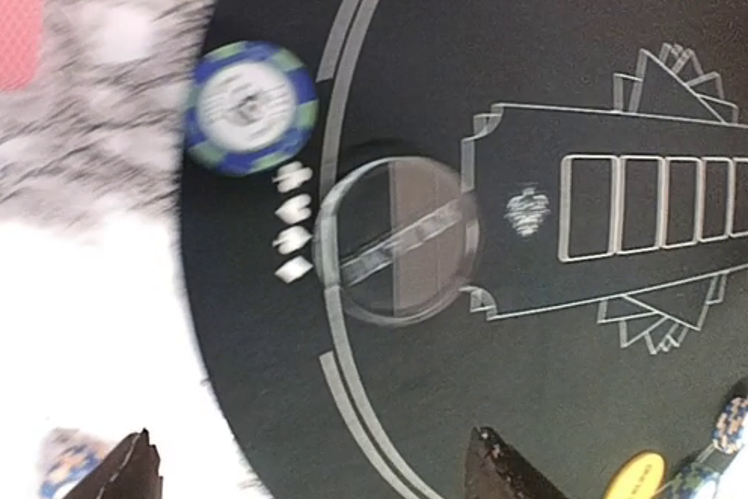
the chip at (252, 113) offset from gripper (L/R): Left by 0.018 metres.
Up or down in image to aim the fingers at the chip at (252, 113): Up.
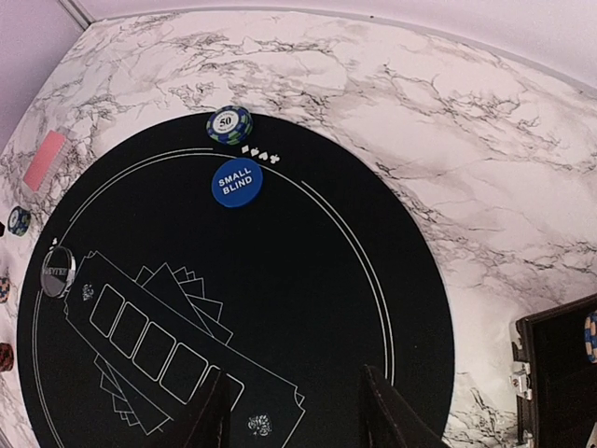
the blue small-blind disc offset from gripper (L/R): Left by 0.047 metres.
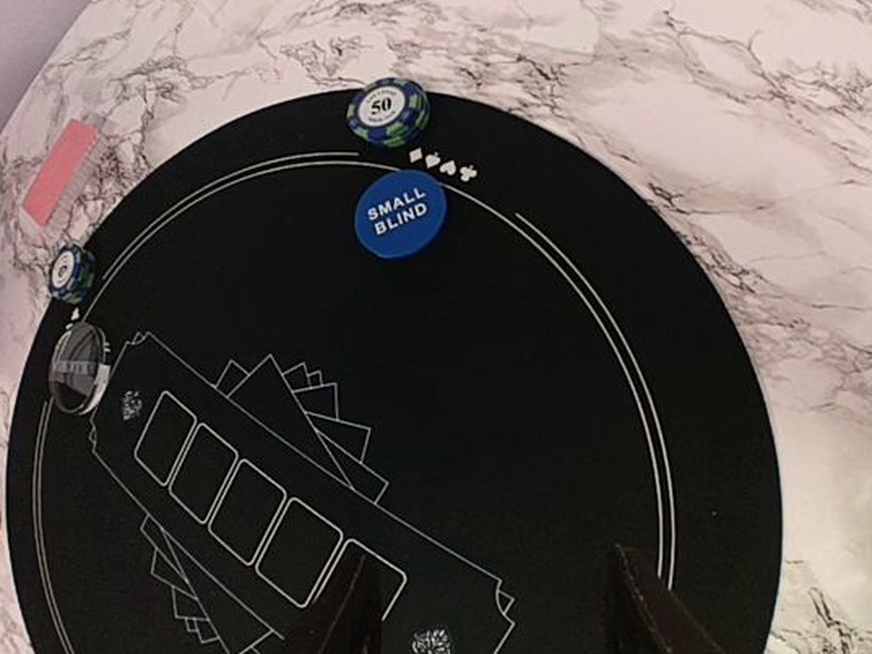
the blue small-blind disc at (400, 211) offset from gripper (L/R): Left by 0.043 metres.
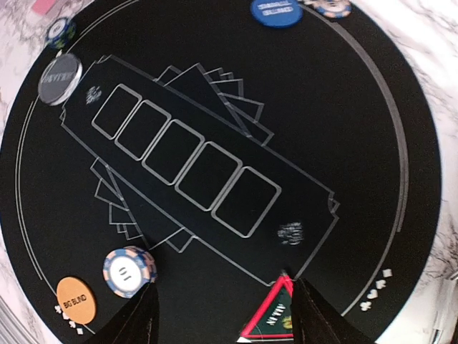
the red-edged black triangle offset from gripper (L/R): Right by 0.036 metres.
